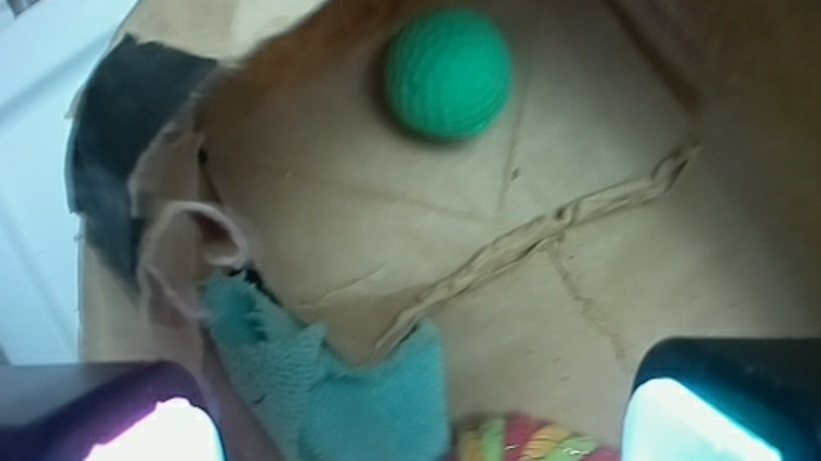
Question: How wide do my fingers need to spread to hold the green ball near (448,58)? No need to be exact. Reply in plain English.
Answer: Maybe 39 millimetres.

Question: How far is the green ball near (448,58) from me, looking through this camera? No need to be exact. Reply in plain English.
Answer: I'd say 164 millimetres.

